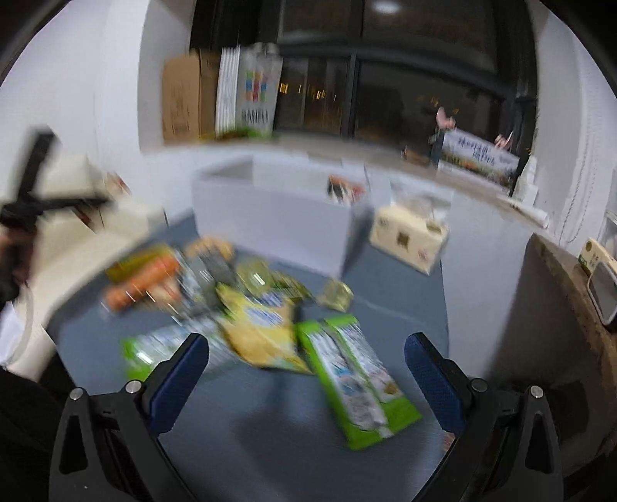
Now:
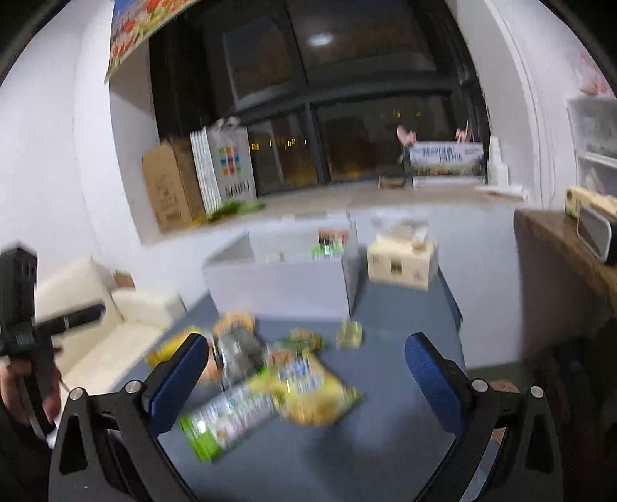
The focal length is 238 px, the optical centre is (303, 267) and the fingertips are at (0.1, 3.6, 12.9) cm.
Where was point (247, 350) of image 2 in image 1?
[217, 282]
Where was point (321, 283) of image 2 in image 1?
[321, 228]
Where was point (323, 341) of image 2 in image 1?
[306, 292]
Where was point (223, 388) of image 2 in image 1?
[179, 318]
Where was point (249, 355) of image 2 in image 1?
[218, 289]
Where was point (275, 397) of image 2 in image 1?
[238, 344]
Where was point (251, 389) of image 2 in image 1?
[212, 327]
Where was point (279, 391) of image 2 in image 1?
[244, 339]
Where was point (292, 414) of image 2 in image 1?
[253, 365]
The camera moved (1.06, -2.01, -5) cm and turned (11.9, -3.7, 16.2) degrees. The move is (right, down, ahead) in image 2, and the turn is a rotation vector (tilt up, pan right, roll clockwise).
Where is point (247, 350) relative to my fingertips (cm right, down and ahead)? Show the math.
Match in image 1: (217, 282)
Lens distortion: small
Without the rotation = (217, 282) rotated by (-11.9, 3.7, -16.2) degrees = (245, 354)
Parallax in y = 354 - 350 = 4 px, too small to triangulate
Estimated depth ≈ 30.7 cm
Right of the camera ≈ -7.8 cm
Down from the camera ≈ 11.5 cm
Offset = (right, down, depth) - fingertips = (-7.8, 11.5, 30.7) - (0.1, 3.6, 12.9) = (-7.9, 7.9, 17.8) cm
Between the fingers? no
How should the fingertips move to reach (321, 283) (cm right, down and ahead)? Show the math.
Match in image 1: (321, 228)
Lens distortion: too large to triangulate
Estimated depth ≈ 37.6 cm
Right of the camera ≈ 2.7 cm
Down from the camera ≈ 2.6 cm
Offset = (right, down, depth) - fingertips = (2.7, 2.6, 37.6) - (0.1, 3.6, 12.9) = (2.6, -1.0, 24.7) cm
Between the fingers? no
